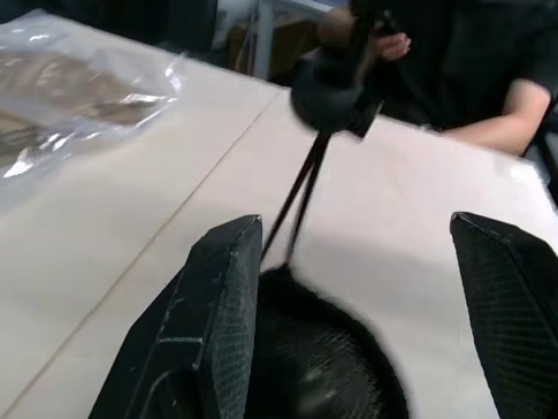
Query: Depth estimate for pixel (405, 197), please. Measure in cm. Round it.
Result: Looks like 48 cm.
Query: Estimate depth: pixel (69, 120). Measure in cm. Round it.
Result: Around 43 cm.
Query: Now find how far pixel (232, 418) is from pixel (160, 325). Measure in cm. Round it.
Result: Roughly 2 cm.
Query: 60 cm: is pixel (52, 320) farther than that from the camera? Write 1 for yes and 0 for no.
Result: 0
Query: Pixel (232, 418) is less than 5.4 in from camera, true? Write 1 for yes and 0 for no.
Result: 1
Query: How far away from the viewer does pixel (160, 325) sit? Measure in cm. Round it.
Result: Its depth is about 7 cm.
